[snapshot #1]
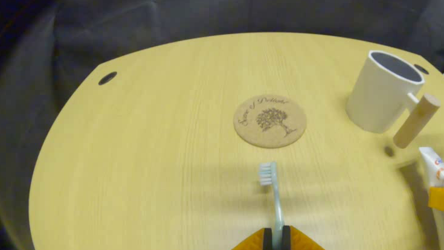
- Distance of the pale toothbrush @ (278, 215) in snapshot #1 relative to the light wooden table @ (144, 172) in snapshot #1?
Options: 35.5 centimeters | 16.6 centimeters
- 16.6 centimeters
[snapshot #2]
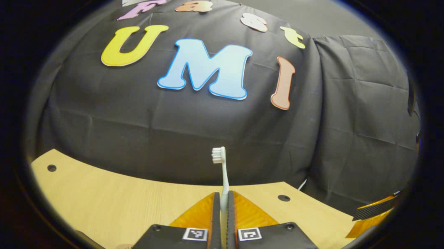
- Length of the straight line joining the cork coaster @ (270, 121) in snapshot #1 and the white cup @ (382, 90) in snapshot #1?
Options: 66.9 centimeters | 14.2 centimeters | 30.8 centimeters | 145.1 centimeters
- 14.2 centimeters
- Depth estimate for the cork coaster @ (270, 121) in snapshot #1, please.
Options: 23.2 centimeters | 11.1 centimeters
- 23.2 centimeters
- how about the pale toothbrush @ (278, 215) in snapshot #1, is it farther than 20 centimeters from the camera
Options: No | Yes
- No
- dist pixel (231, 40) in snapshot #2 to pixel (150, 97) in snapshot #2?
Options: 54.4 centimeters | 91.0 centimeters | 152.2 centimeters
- 54.4 centimeters
